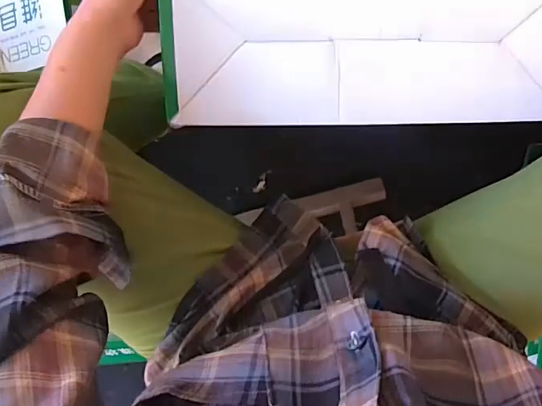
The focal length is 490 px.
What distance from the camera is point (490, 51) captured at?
356 millimetres

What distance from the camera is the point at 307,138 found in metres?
0.73

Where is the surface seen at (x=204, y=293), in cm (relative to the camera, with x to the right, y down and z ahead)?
(-6.0, 8.0, 42.6)

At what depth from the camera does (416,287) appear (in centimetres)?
38.1

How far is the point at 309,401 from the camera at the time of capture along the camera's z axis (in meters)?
0.25

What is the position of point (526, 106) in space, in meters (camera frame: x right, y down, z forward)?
(0.217, -0.078, 0.372)

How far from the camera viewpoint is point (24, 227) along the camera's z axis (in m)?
0.27

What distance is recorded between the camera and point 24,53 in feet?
1.91

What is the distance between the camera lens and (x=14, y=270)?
263 mm

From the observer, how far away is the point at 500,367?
0.26 meters

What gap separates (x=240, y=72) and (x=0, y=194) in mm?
210

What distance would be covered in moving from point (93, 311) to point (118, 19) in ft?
0.67

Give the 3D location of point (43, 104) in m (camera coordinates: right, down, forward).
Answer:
(-0.161, -0.060, 0.311)

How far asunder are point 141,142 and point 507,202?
0.46 m

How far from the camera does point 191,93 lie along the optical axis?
393 mm
